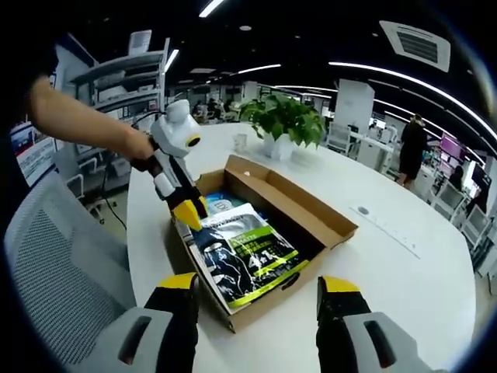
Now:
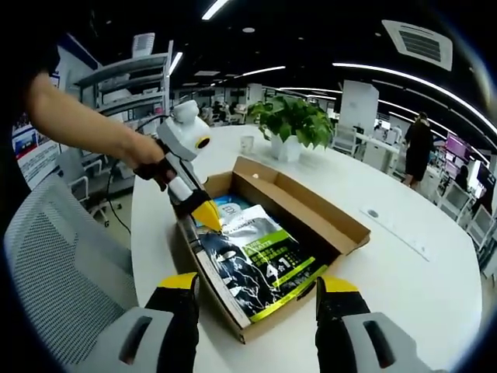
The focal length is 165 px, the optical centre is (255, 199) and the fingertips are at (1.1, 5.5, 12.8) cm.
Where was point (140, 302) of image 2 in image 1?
[137, 297]
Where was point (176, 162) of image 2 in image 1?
[165, 159]
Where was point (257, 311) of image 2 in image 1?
[236, 297]
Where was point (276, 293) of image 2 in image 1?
[257, 282]
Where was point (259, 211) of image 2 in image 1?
[248, 208]
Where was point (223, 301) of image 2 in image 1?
[215, 293]
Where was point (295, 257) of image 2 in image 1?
[278, 250]
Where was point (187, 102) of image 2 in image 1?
[180, 101]
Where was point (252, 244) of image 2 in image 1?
[238, 237]
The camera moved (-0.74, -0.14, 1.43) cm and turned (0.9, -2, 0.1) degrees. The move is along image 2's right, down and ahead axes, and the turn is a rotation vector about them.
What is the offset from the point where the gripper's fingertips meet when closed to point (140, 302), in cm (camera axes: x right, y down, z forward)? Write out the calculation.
Same point in image 1: (137, 297)
Lens distortion: too large to triangulate
Depth by eye ≈ 17.2 cm
Right of the camera ≈ -17.9 cm
Down from the camera ≈ 16.2 cm
Offset = (right, down, depth) - fingertips = (-17.9, 16.2, 17.2) - (1.1, 5.5, 12.8) = (-19.0, 10.7, 4.4) cm
Between the fingers? no
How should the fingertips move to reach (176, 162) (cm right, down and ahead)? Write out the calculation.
Same point in image 1: (165, 159)
Lens distortion: too large to triangulate
Depth by eye ≈ 20.8 cm
Right of the camera ≈ -11.0 cm
Down from the camera ≈ -5.2 cm
Offset = (right, down, depth) - fingertips = (-11.0, -5.2, 20.8) - (1.1, 5.5, 12.8) = (-12.1, -10.7, 8.0) cm
Between the fingers? no
